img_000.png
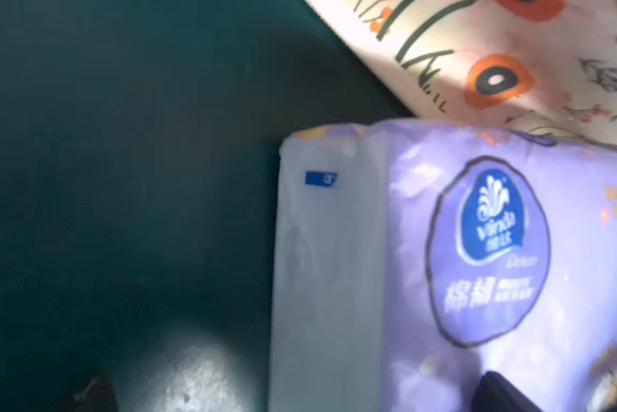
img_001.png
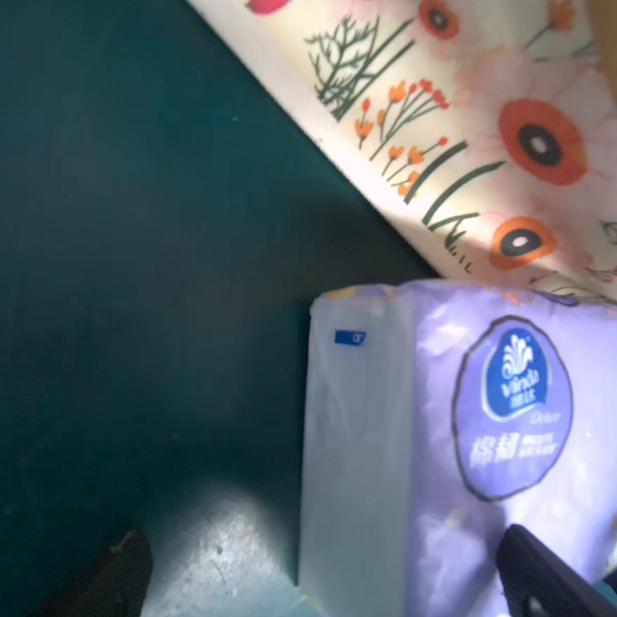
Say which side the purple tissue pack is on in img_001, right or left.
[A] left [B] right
[B] right
